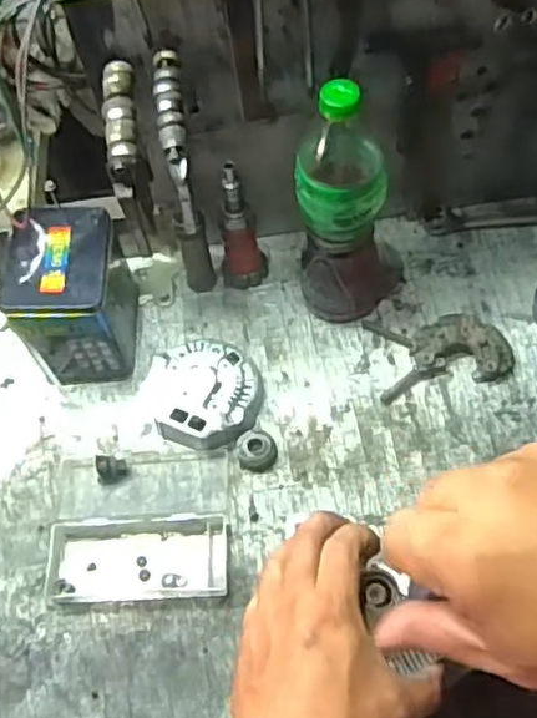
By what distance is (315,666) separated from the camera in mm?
432

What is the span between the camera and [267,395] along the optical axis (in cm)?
76.6

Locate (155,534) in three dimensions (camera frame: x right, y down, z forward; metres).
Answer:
(-0.107, 0.166, 0.707)

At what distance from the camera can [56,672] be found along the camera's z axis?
2.107 ft

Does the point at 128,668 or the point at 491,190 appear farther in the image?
the point at 491,190

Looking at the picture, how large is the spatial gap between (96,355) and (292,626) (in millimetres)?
389

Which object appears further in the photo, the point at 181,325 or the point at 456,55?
the point at 181,325

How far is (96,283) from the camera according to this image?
2.283 ft

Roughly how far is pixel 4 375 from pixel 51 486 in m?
0.15

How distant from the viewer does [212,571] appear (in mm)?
673

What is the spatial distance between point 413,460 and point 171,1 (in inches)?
17.77

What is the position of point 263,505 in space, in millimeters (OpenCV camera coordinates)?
(-5, 139, 707)

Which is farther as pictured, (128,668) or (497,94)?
(497,94)

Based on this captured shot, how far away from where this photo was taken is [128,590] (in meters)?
0.67

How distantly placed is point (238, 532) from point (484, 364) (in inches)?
11.61

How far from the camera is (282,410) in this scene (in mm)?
756

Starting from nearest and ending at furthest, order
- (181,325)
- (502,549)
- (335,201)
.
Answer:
(502,549) < (335,201) < (181,325)

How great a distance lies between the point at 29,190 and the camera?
1156 millimetres

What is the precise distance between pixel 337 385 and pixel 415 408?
8.2 centimetres

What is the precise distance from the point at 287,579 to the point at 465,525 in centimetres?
24.3

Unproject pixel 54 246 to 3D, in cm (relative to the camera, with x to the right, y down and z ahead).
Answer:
(-20.2, -10.6, 71.1)

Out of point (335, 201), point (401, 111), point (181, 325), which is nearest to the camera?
point (335, 201)

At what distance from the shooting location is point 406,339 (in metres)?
0.78
